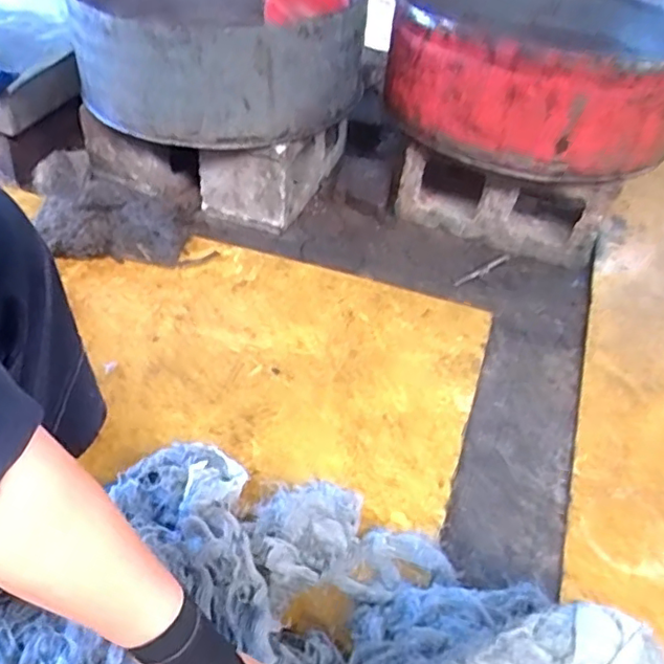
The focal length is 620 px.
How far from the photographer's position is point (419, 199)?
4.122ft

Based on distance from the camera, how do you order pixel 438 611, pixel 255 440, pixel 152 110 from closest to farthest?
pixel 438 611 < pixel 255 440 < pixel 152 110

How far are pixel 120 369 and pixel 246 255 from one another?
35.0 cm

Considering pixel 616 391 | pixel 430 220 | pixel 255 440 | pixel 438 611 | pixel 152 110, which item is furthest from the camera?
pixel 430 220

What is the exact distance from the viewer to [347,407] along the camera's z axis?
93.0 centimetres

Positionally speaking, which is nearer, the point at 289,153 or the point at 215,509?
the point at 215,509

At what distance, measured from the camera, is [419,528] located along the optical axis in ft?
2.584

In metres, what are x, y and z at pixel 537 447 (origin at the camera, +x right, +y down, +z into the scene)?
(0.291, 0.165, 0.902)

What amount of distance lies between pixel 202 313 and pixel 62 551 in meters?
0.765

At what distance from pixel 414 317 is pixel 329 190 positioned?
1.256ft

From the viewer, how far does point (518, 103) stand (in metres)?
1.069

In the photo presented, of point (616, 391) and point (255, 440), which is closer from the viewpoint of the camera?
point (255, 440)

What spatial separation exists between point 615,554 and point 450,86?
0.774 metres

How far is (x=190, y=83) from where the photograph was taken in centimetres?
104.5

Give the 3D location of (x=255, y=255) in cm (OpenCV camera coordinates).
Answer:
(-14.6, -14.4, 117.5)

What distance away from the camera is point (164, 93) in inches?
42.05

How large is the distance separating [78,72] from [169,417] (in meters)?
0.737

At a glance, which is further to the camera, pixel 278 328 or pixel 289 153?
pixel 289 153

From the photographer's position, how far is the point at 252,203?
123.1 cm

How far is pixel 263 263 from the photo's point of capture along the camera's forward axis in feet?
3.812

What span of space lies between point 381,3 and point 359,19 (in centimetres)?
148.4

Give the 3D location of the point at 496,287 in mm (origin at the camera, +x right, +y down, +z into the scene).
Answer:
(299, -80, 1171)

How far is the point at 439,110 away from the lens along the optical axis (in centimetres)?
117.2
